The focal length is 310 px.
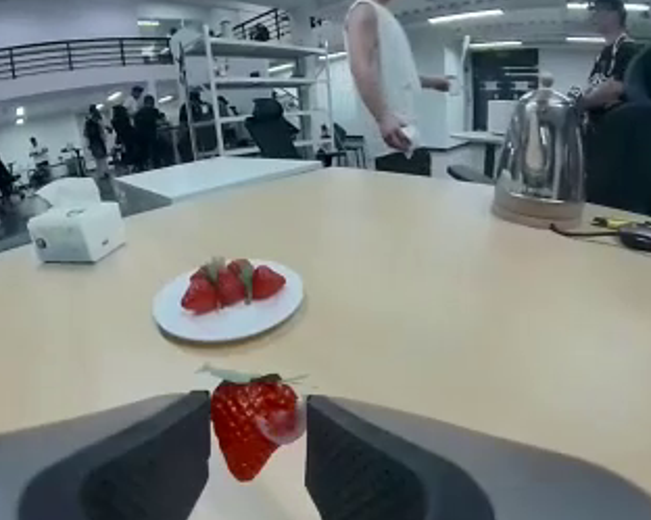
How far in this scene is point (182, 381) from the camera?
0.210 meters

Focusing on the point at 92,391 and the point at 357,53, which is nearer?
the point at 92,391

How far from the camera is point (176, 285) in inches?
12.59

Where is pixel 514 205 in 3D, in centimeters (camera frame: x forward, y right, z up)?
(49.0, 31.0, 8.4)

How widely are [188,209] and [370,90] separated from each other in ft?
2.957

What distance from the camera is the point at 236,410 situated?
10.6 centimetres

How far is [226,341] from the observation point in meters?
0.253

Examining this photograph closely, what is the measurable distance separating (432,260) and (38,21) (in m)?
7.105

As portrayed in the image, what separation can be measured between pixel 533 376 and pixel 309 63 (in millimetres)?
4672

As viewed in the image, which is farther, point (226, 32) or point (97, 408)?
point (226, 32)

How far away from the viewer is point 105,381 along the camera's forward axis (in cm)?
20.0

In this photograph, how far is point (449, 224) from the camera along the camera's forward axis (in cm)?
49.3

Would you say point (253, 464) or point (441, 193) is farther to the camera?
point (441, 193)

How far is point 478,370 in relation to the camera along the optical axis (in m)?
0.220

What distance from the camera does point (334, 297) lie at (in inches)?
12.49

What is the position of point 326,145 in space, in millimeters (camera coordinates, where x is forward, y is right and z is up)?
(4278, 45, 1606)

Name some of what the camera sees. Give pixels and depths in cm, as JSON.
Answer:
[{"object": "red strawberry", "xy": [253, 424], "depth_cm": 10.5}, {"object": "person", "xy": [387, 72], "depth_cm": 120.1}]

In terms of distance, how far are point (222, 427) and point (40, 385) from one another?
8.36 inches
